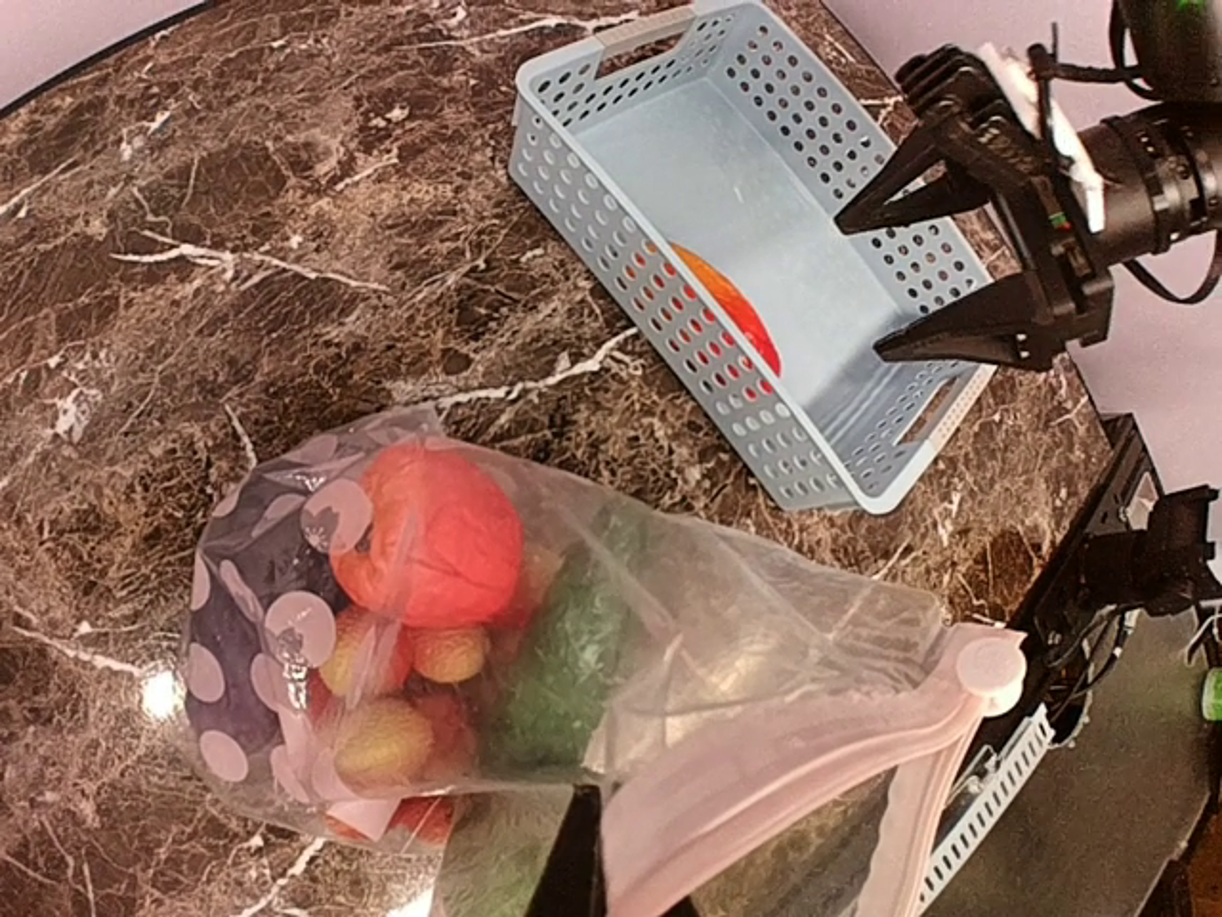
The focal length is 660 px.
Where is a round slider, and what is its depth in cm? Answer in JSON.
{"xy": [988, 669], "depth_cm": 11.5}
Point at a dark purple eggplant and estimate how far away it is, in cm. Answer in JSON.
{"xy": [258, 562], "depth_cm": 21.3}
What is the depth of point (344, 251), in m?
0.334
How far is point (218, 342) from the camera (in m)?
0.304
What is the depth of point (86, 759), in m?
0.243
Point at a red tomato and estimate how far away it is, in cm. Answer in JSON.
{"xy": [436, 537], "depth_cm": 20.5}
